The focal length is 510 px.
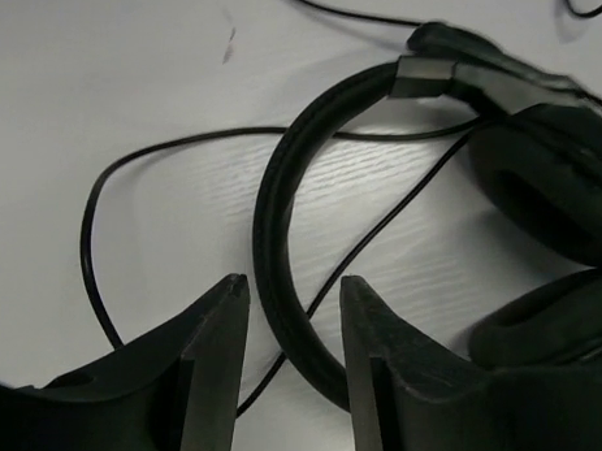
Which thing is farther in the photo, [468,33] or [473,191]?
[473,191]

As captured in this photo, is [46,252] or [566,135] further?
[46,252]

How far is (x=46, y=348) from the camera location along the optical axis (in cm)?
23.1

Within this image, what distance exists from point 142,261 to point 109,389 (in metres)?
0.174

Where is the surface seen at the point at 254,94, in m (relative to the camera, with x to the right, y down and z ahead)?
(-0.023, -0.063, 0.247)

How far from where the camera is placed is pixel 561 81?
20.8 cm

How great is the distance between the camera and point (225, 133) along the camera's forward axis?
244 mm

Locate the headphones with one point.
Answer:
(575, 189)

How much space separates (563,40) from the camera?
0.259 metres

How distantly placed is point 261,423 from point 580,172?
0.172 metres

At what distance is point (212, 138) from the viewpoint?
244 millimetres

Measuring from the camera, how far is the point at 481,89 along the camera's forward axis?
0.208 metres

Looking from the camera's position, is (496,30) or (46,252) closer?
(46,252)

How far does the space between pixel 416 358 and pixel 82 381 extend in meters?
0.053

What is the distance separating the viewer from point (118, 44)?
0.802 feet

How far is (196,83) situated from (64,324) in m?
0.128

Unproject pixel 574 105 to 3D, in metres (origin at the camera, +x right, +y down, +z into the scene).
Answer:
(0.108, -0.048, 0.198)

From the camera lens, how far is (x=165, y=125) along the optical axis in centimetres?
24.3

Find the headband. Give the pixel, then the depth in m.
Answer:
(282, 169), 0.210 m
